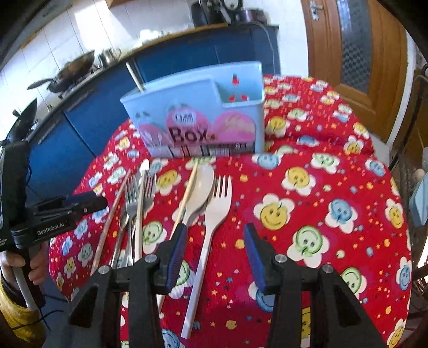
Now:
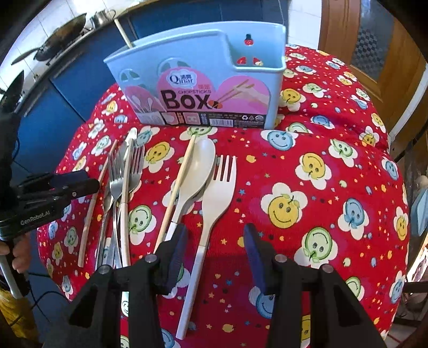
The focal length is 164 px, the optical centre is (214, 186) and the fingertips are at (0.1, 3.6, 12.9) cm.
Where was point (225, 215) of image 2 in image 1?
[223, 223]
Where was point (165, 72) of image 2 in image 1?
[171, 113]
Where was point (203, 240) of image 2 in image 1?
[206, 244]
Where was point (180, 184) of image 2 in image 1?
[186, 202]
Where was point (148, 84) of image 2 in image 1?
[158, 122]
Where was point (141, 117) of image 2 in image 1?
[152, 151]
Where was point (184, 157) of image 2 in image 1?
[189, 181]
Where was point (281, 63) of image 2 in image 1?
[261, 97]
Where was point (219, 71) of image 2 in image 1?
[213, 109]
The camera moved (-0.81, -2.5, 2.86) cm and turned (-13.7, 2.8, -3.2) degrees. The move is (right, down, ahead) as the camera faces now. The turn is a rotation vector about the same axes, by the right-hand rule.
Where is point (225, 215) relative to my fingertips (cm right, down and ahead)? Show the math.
Match in image 1: (223, 223)
Lens distortion: small
Without the rotation = (223, 223) rotated by (13.7, -2.8, 3.2) degrees = (214, 183)
Shift in y = 183 - 215 = -32 px
Pixels from centre = 183 - 186 = -3 px
Depth = (focal length × move down - pixels from centre × move ahead) / shift = (164 × (-2.5) - (-3) × 2.86) / (-32) = (-410 - (-8.58)) / (-32) = -401.42 / (-32) = 12.5 cm
Right of the camera = (x - centre x) × depth / focal length = (225 - 214) × 12.5 / 164 = 0.8 cm
Down from the camera = (y - centre y) × depth / focal length = (215 - 186) × 12.5 / 164 = 2.2 cm
Offset = (right, down, depth) - fingertips = (0.8, 2.2, 12.5) - (0.1, 3.6, 12.9) = (0.7, -1.4, -0.4) cm
Between the fingers? maybe
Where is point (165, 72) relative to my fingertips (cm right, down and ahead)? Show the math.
Match in image 1: (171, 113)
Lens distortion: too large to triangulate
Estimated depth ≈ 12.2 cm
Right of the camera ≈ -4.6 cm
Down from the camera ≈ -10.6 cm
Offset = (right, down, depth) - fingertips = (-4.6, -10.6, 12.2) - (0.1, 3.6, 12.9) = (-4.7, -14.2, -0.7) cm
Between the fingers? no
